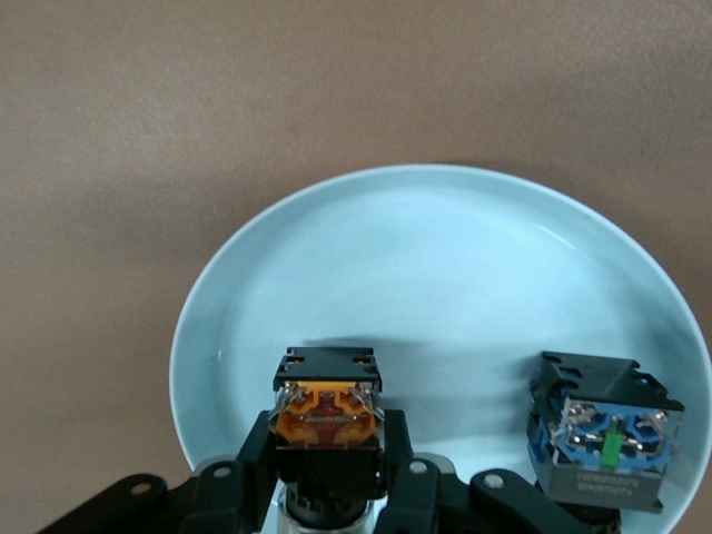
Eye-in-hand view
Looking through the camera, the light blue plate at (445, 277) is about 14.6cm away.
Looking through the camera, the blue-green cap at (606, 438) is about 12.7cm away.
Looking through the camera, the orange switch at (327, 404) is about 13.4cm away.
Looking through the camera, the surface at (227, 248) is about 14.1cm away.
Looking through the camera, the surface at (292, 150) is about 14.4cm away.
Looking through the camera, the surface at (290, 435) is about 13.3cm away.
